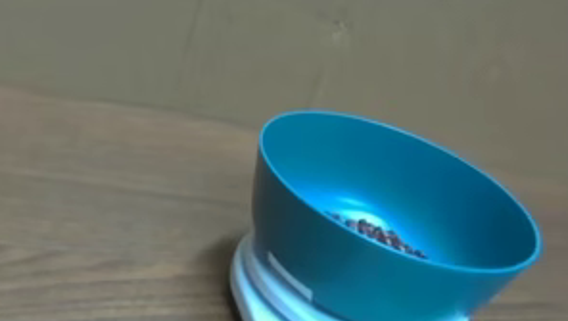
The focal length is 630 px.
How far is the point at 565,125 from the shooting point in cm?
80.4

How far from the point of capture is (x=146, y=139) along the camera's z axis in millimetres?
555

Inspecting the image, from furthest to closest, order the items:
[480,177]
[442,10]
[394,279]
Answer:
[442,10] → [480,177] → [394,279]

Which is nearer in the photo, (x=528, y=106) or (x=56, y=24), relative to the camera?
(x=56, y=24)

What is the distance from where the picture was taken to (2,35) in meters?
0.540

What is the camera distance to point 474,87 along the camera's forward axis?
0.735m

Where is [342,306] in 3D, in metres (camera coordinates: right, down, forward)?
(0.030, 0.077, 0.333)

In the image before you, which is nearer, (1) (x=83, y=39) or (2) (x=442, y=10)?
(1) (x=83, y=39)

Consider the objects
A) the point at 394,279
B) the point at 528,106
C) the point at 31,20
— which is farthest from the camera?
the point at 528,106

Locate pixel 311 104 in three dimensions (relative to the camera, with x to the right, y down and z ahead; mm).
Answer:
(27, -58, 681)

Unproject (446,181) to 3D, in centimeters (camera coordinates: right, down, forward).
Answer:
(10.7, 1.5, 44.4)

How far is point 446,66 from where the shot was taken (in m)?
0.711

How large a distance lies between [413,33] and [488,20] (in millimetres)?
83

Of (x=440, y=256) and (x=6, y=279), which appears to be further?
(x=440, y=256)

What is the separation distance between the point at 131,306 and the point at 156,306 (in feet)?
0.052

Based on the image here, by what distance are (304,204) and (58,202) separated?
198 millimetres

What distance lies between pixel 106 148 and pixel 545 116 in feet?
1.728

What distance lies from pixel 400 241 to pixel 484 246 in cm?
5.3

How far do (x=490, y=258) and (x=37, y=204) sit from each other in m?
0.296

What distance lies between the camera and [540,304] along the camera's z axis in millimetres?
527

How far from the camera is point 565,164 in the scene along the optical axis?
834mm

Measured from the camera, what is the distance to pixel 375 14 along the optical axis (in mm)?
655

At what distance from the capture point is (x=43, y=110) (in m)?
0.539
